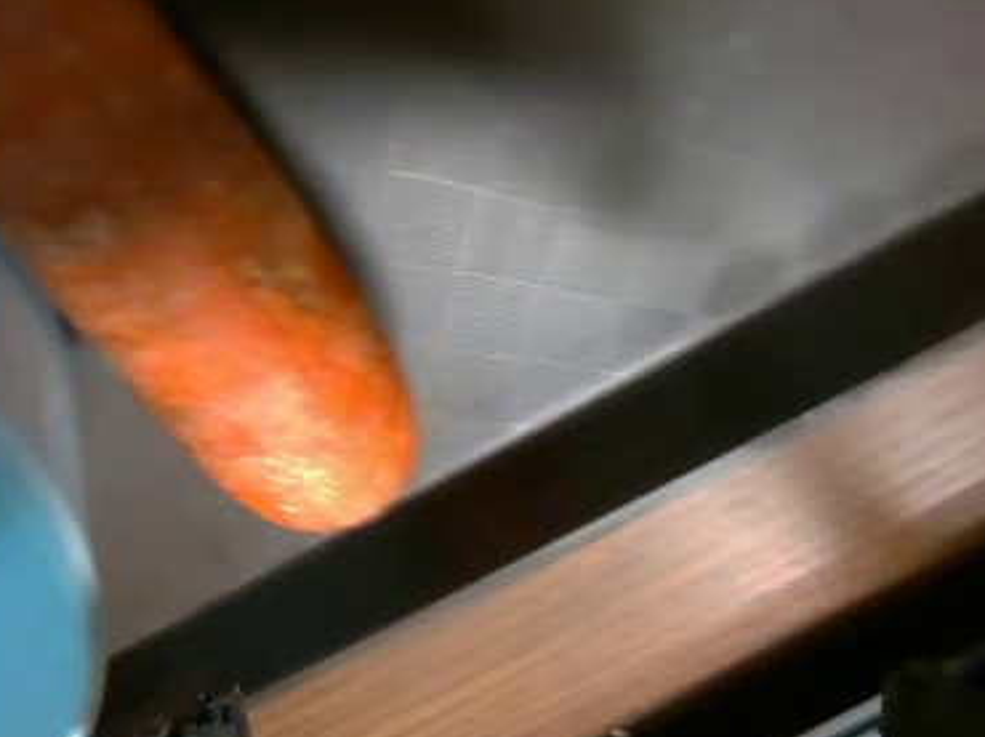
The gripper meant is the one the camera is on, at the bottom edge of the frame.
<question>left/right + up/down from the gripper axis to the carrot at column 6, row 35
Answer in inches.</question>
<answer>Move 2 inches left and 3 inches up.</answer>
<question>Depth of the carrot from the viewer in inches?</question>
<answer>3 inches, roughly.</answer>
